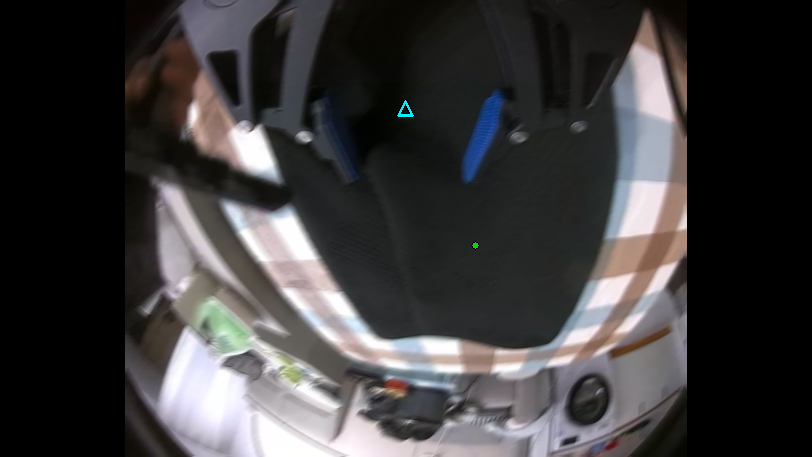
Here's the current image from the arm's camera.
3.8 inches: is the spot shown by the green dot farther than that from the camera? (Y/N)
Y
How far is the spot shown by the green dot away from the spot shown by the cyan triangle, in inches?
4.9
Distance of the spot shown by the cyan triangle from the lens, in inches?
5.3
